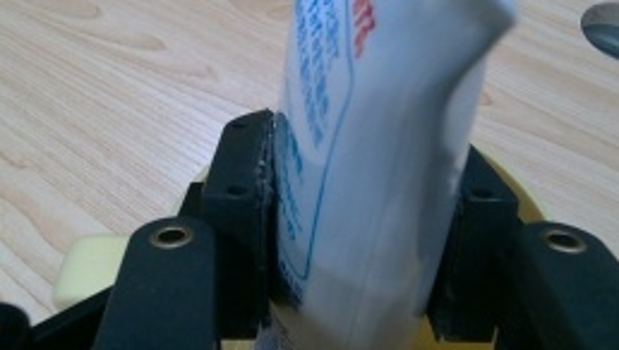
(1) Is it the point at (109, 1) or the point at (5, 200) that's closer to the camera?
Solution: It's the point at (5, 200).
(2) Is it the point at (387, 207) or the point at (125, 3) that's closer to the camera?
Solution: It's the point at (387, 207).
(3) Is it the point at (10, 80) or the point at (188, 293) that's closer to the camera?
Solution: It's the point at (188, 293).
(4) how far away is the point at (593, 34) from the camera in this shot
Solution: It's roughly 11.6 in from the lens.
(5) Estimate the true distance between the point at (387, 207) and the point at (5, 200).
Solution: Best guess: 8.7 in.
